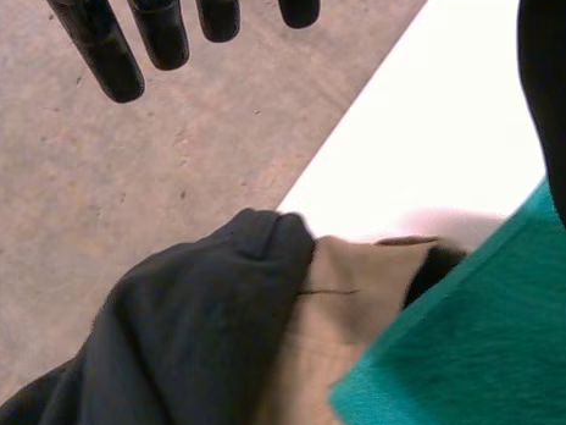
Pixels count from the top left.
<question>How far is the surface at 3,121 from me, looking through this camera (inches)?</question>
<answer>20.2 inches</answer>
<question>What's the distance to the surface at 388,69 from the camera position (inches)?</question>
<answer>21.7 inches</answer>
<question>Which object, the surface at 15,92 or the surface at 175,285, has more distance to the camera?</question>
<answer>the surface at 15,92</answer>
